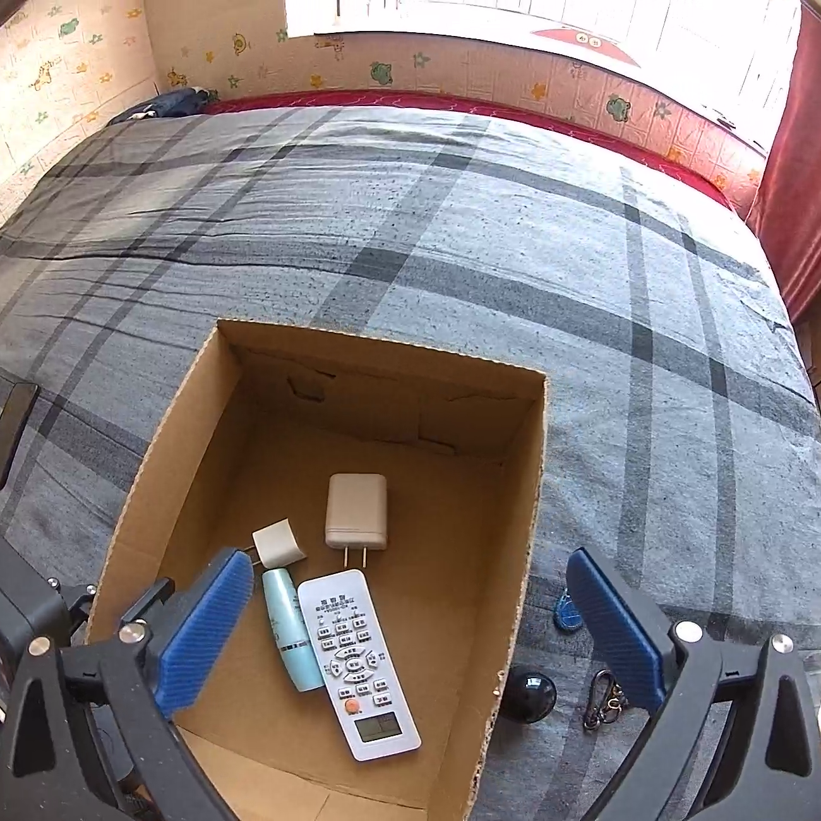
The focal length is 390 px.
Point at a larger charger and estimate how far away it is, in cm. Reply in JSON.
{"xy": [355, 511], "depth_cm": 26.1}
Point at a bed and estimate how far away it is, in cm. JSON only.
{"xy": [420, 240], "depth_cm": 42.7}
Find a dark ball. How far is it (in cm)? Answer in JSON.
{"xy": [528, 695], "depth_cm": 20.0}
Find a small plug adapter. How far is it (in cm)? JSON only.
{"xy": [278, 543], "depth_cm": 25.1}
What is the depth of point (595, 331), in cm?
37.2
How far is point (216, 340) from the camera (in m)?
0.231
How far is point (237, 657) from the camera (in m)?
0.234
